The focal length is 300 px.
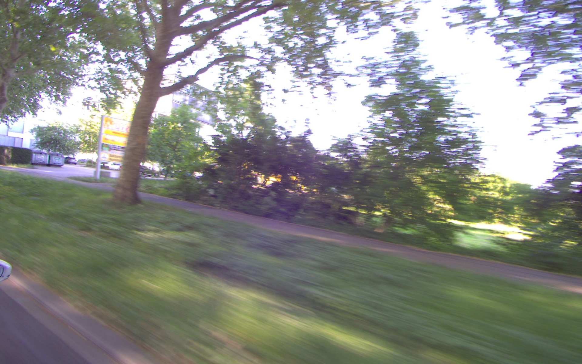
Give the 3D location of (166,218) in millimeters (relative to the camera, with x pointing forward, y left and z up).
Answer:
(7966, 3351, -728)

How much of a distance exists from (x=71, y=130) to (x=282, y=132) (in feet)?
211

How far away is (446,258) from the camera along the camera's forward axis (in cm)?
781

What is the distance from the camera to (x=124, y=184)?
9.78m

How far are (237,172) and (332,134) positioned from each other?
562cm

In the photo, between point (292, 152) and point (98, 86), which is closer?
point (292, 152)

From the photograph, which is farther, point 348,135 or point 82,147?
point 82,147

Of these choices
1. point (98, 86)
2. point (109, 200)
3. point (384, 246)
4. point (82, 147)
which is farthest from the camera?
point (82, 147)

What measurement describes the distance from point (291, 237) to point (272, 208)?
5.35 metres

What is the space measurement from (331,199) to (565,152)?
9.00 metres

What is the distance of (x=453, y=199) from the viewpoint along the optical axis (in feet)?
40.5

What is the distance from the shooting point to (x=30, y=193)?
9427 mm

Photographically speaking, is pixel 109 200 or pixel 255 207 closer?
pixel 109 200

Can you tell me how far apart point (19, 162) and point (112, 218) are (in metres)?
31.9

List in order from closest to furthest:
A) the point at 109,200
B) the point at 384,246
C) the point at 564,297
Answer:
1. the point at 564,297
2. the point at 384,246
3. the point at 109,200

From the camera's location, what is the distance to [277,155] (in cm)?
1433

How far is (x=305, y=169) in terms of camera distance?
14.1 metres

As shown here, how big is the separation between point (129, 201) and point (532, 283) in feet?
35.7

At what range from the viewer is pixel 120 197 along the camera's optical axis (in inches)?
382

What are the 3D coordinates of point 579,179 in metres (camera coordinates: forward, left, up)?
(10.50, -10.07, 0.37)

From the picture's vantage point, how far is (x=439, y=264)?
6.45 m

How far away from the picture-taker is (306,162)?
47.2 feet

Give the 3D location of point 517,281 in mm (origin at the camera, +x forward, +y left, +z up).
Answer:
(6187, -4663, -1820)
